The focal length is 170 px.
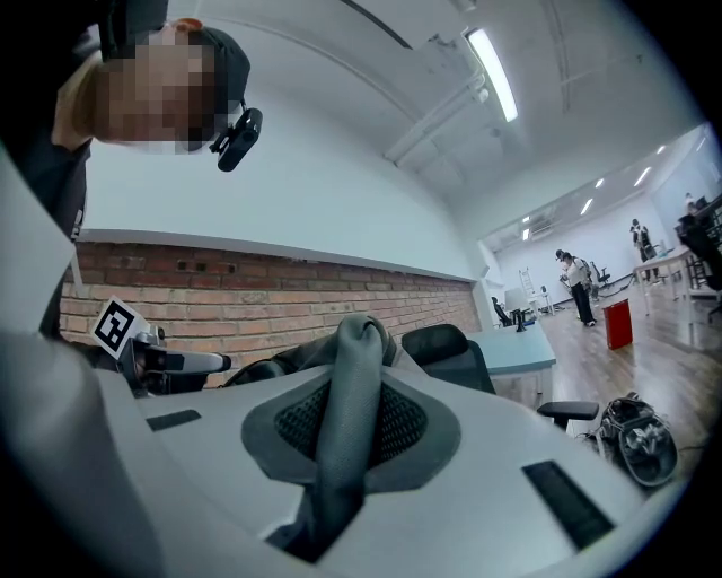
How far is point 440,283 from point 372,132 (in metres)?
1.85

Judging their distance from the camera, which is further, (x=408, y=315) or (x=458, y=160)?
(x=458, y=160)

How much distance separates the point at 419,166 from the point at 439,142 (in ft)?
1.40

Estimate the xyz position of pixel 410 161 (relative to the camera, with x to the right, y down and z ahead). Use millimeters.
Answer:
(726, -1646, 1958)

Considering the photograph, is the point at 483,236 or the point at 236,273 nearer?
the point at 236,273

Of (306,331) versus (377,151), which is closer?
(306,331)

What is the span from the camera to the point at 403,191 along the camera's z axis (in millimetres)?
1546

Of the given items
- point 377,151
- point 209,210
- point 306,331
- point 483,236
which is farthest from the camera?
point 483,236

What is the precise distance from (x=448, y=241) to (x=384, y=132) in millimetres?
1498

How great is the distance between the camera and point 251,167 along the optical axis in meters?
0.63

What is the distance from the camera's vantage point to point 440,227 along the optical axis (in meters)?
1.89

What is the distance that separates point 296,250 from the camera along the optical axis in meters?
0.67

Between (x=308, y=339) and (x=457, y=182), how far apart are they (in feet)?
10.51

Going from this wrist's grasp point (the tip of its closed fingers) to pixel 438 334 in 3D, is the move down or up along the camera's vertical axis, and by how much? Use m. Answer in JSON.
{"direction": "down", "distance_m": 0.201}

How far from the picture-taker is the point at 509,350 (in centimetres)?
78.2

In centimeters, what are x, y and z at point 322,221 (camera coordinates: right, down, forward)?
(-16.1, -29.6, 77.6)

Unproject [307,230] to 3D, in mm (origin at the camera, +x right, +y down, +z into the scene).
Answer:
(-210, -232, 708)

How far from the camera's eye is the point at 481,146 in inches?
67.23

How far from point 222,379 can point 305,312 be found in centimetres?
41.6

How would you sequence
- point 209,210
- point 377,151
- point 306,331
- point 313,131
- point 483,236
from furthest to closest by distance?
point 483,236 → point 377,151 → point 313,131 → point 306,331 → point 209,210

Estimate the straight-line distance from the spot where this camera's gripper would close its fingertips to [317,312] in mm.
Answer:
690

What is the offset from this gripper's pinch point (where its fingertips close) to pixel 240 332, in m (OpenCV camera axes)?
(-0.417, 0.125, 0.443)

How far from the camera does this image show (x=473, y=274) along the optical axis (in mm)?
2285

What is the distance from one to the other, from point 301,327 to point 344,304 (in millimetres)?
262

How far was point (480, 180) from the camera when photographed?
219.7cm

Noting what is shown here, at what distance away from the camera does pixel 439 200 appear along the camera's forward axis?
2382 millimetres

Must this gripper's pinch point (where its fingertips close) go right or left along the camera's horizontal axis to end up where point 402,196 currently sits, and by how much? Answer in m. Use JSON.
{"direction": "right", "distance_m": 0.437}
